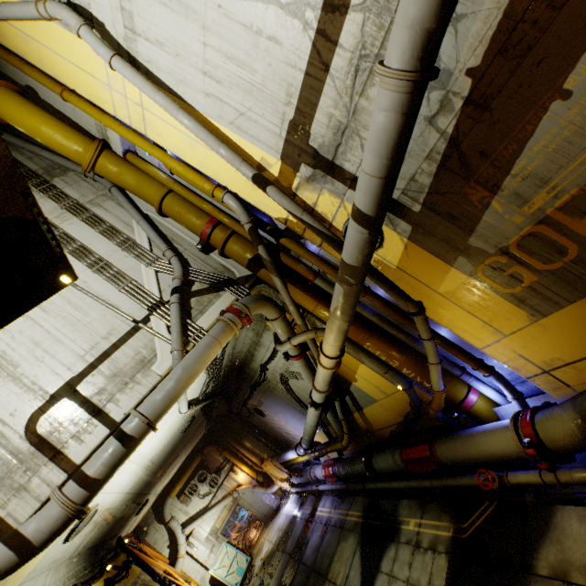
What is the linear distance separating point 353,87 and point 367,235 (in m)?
2.15

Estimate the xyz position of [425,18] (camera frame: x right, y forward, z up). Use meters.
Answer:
(1.17, 2.59, 2.43)

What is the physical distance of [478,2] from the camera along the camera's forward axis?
3.17 meters

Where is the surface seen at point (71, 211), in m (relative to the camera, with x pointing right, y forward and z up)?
(-5.98, 7.92, 2.21)

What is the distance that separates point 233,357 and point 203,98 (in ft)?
31.6

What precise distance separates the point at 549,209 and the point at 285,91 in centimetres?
430

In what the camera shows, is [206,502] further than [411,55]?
Yes

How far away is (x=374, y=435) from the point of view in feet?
37.5

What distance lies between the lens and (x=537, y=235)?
14.1ft

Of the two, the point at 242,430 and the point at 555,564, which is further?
the point at 242,430

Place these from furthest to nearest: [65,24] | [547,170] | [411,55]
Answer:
[65,24]
[547,170]
[411,55]

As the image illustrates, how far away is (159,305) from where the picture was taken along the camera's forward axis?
7113 millimetres

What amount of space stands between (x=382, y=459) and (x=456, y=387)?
4.20 metres

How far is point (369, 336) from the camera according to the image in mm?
7453

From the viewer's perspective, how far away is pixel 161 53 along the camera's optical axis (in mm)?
5453

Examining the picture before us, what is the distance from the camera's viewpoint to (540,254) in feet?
14.6

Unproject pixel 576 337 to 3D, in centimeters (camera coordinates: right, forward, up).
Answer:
(482, 498, -75)

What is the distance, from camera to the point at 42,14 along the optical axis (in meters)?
5.47

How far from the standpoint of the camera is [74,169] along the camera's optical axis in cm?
852

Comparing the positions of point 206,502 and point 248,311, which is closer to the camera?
point 248,311

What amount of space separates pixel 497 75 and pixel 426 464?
8.54 m

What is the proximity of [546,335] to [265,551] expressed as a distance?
1965cm

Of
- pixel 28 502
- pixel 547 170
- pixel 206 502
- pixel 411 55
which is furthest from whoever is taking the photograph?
pixel 206 502
